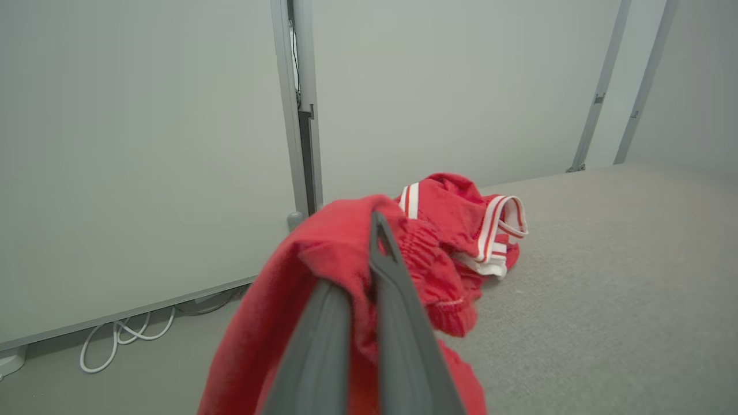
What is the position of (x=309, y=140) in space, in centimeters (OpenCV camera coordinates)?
(-13.5, -15.4, 66.3)

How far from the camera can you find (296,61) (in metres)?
0.584

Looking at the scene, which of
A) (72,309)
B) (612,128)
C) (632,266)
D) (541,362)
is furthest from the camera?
(612,128)

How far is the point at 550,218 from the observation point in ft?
1.403

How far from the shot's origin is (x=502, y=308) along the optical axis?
268 millimetres

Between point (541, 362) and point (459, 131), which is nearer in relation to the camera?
point (541, 362)

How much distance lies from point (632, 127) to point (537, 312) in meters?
1.086

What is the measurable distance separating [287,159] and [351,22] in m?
0.325

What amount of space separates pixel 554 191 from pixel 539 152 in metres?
0.607

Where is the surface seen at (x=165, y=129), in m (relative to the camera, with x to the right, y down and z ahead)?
(-0.384, -0.146, 0.529)

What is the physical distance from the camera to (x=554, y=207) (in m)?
0.462

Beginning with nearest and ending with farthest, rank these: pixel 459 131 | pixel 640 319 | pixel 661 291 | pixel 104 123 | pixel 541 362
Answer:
pixel 541 362, pixel 640 319, pixel 661 291, pixel 104 123, pixel 459 131

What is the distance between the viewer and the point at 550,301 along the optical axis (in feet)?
0.893

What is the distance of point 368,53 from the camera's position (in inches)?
24.79

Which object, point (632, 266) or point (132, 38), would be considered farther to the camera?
point (132, 38)

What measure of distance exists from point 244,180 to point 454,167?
23.95 inches

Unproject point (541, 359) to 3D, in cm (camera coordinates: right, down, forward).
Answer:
(14.0, 12.3, 22.0)

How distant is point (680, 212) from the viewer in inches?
17.07

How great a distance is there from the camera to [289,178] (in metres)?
0.676

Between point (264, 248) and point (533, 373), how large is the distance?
25.31 inches

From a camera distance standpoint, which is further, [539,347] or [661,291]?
[661,291]

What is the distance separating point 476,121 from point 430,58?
0.255 m

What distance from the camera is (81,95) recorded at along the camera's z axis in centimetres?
45.5
